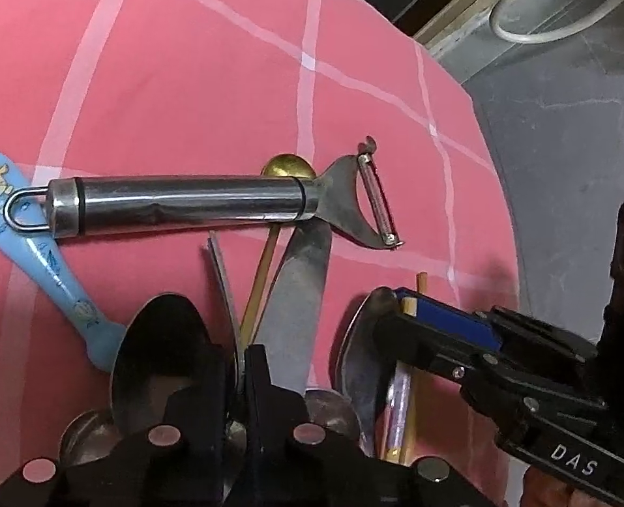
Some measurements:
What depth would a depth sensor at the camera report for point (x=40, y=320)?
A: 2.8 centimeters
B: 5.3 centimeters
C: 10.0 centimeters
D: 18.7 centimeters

C: 10.0 centimeters

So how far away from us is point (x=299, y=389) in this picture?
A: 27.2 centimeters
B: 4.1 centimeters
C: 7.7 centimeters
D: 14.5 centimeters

D: 14.5 centimeters

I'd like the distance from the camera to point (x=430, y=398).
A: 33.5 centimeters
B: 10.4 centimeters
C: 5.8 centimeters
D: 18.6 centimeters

D: 18.6 centimeters

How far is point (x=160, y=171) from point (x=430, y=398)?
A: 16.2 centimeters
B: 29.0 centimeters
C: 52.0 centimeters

A: 16.2 centimeters

